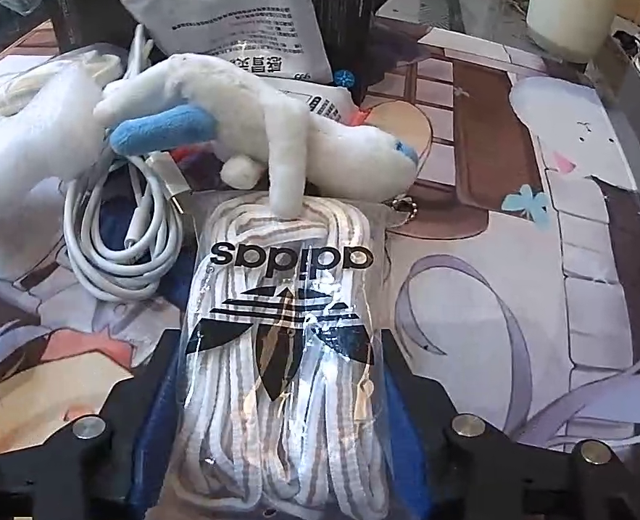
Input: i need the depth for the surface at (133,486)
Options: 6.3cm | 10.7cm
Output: 6.3cm
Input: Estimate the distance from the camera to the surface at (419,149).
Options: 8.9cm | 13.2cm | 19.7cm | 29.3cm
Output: 19.7cm
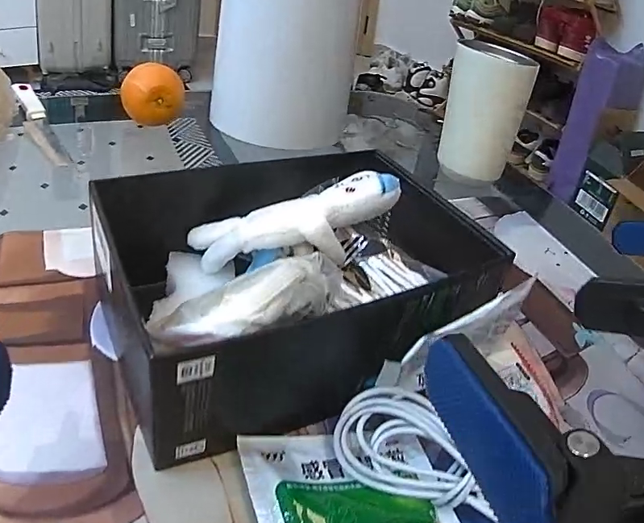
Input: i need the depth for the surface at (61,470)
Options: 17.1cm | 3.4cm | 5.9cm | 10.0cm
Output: 17.1cm
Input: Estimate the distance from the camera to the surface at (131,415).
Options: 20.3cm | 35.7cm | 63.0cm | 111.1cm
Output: 20.3cm
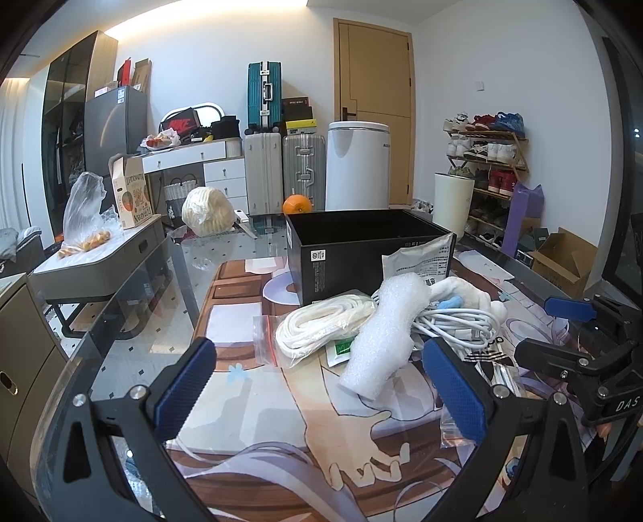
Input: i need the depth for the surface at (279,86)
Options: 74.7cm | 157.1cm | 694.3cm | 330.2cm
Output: 157.1cm
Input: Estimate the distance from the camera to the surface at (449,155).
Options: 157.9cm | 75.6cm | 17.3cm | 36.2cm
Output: 157.9cm
